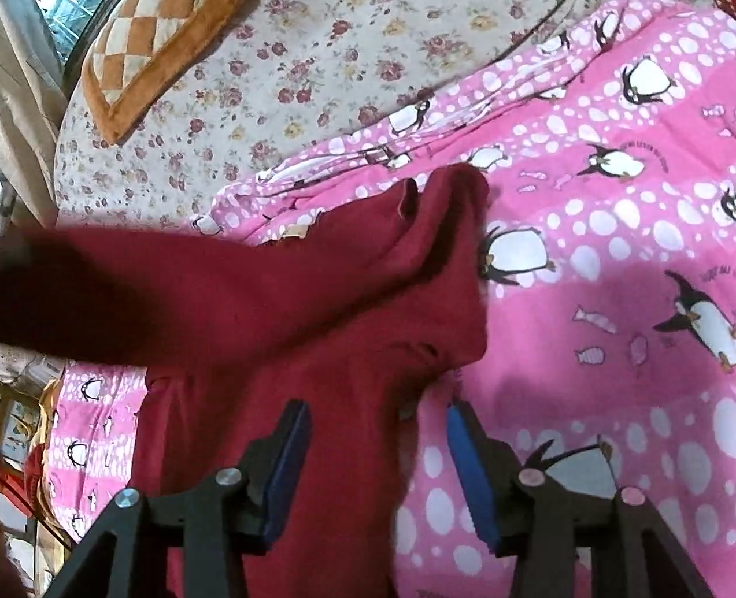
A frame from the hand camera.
Is the spot at (370, 588) nearer to the point the photo was taken from than the spot at (394, 40)? Yes or no?
Answer:
yes
Report the depth value at the spot at (586, 530). No need to be exact. Answer in a sentence.
Answer:
The camera is 6 centimeters from the spot at (586, 530).
Does the spot at (557, 392) lie beyond 30 centimeters of the camera? Yes or no?
Answer:
no
delta depth the spot at (326, 522) vs the spot at (524, 461)? No need to be exact. Tell me briefly.
Answer:
2 centimeters more distance.
What's the distance from my viewpoint to the spot at (352, 539)? No need to be exact. Tell me briefly.
Answer:
About 14 centimeters.
Please give distance of the spot at (586, 530) from the spot at (557, 392). No need to be exact. Tell me briefly.
Answer:
Looks like 9 centimeters.
Between the spot at (370, 588) and the spot at (524, 461), how far is it? No need to be exact. Tell me briefly.
Answer:
Just about 10 centimeters.
